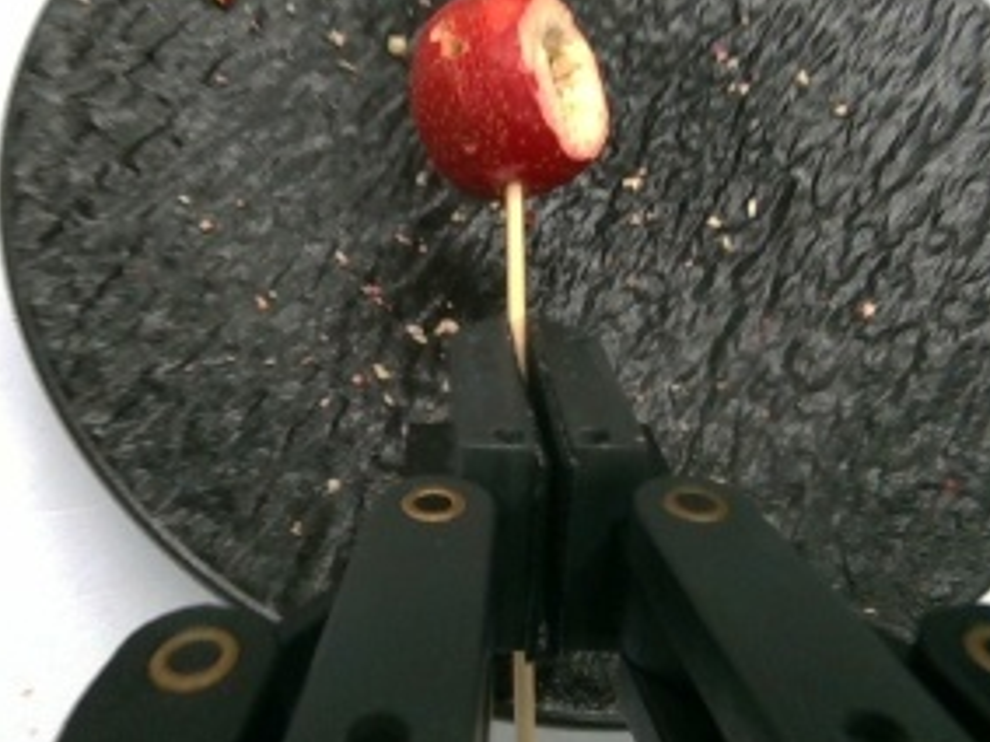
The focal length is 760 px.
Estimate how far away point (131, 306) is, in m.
0.127
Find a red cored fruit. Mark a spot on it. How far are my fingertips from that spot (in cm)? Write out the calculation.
Where the fingertips would meet: pixel (506, 390), depth ≈ 11.4 cm
Red cored fruit: pixel (505, 75), depth ≈ 9.5 cm
Ahead = object depth - fingertip depth = 9.5 - 11.4 = -1.9 cm
Right of the fingertips ≈ -0.2 cm
Down from the fingertips ≈ -4.1 cm
Straight-line distance = √(ahead² + right² + down²) = √((-1.9)² + (-0.2)² + (-4.1)²) = 4.5 cm
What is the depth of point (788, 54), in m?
0.173
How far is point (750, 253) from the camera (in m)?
0.154
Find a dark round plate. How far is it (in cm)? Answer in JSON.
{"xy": [820, 253], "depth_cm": 15.3}
